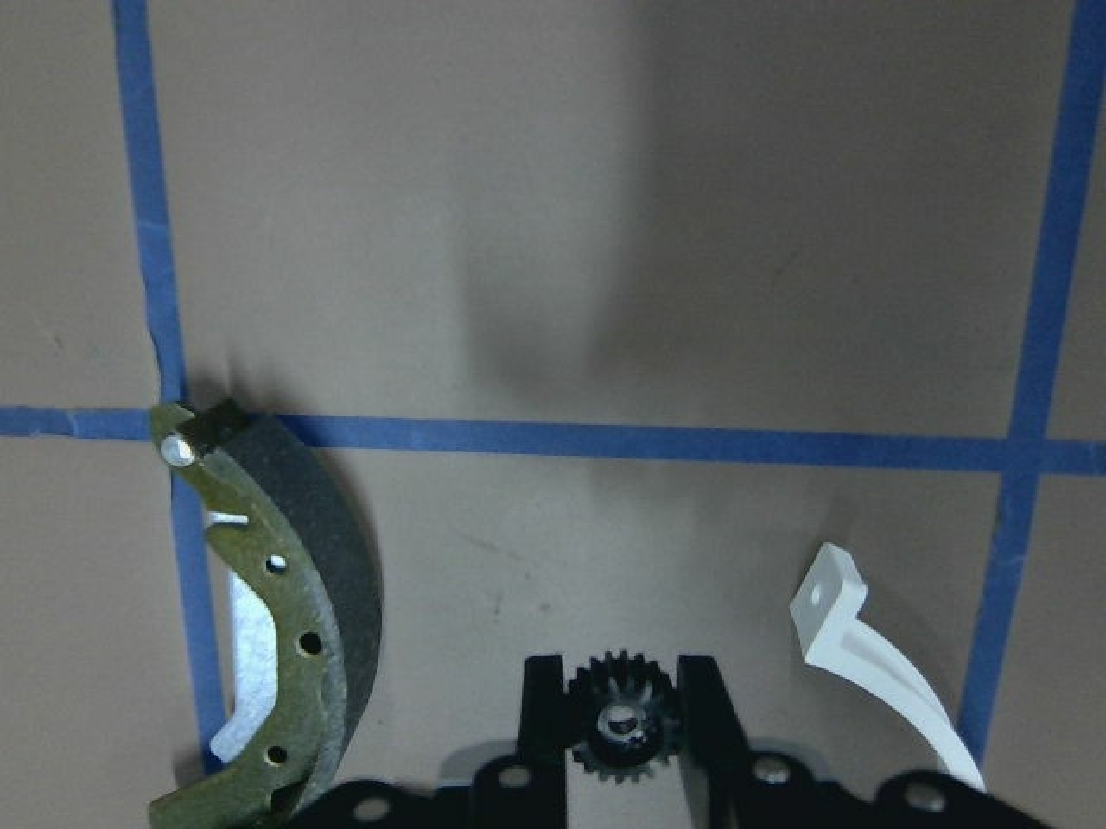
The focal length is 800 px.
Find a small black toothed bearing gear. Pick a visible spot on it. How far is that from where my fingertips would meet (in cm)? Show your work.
Where the fingertips would meet: pixel (619, 704), depth ≈ 16.0 cm
Small black toothed bearing gear: pixel (624, 700), depth ≈ 14.0 cm
Forward = object depth - fingertip depth = 14.0 - 16.0 = -2.0 cm
Right of the fingertips ≈ -0.1 cm
Down from the fingertips ≈ -0.8 cm
Straight-line distance = sqrt(forward^2 + right^2 + down^2) = sqrt((-2.0)^2 + (-0.1)^2 + (-0.8)^2) = 2.2 cm
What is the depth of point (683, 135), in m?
0.204
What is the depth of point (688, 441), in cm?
22.7
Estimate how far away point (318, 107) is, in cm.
20.8
